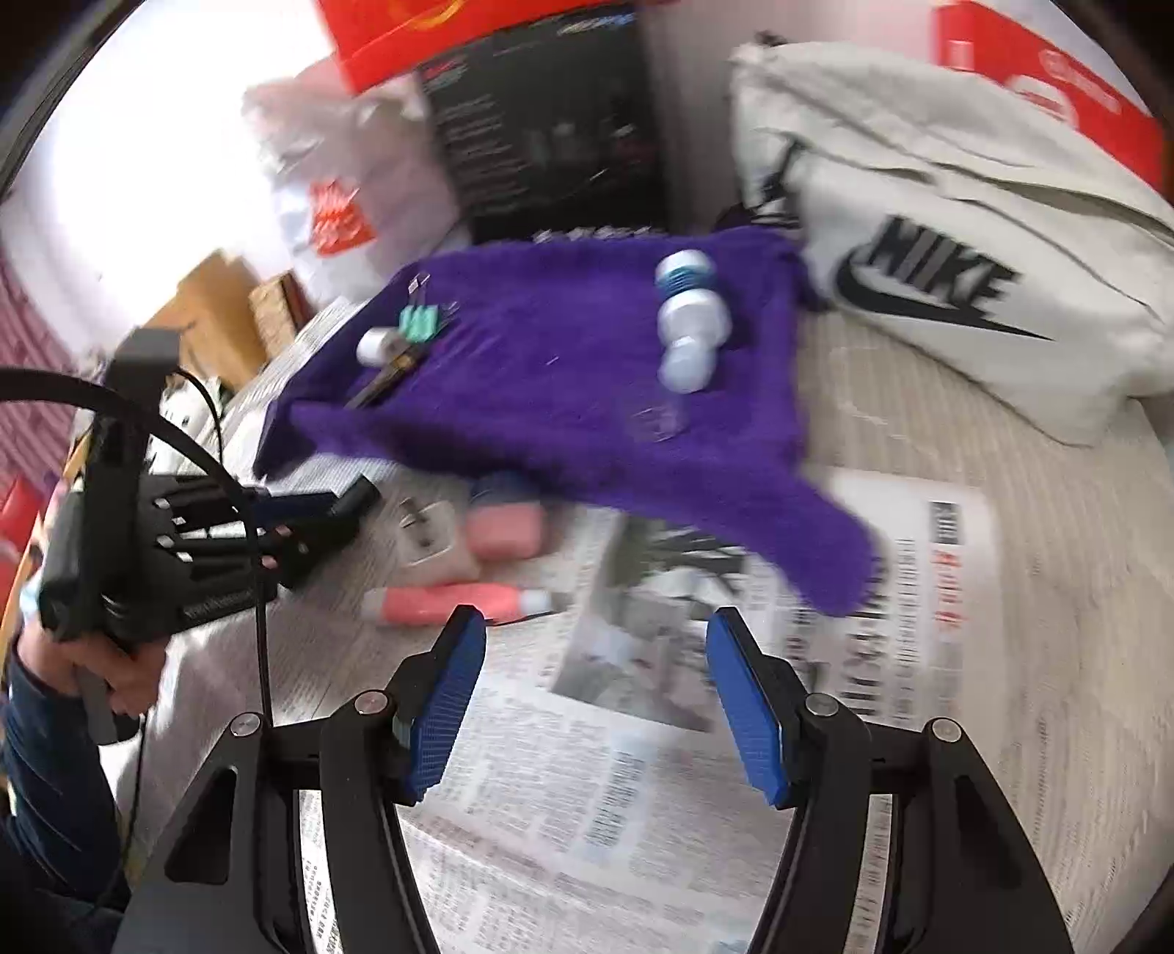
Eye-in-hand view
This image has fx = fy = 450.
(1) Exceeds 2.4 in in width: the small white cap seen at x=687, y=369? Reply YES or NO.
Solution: NO
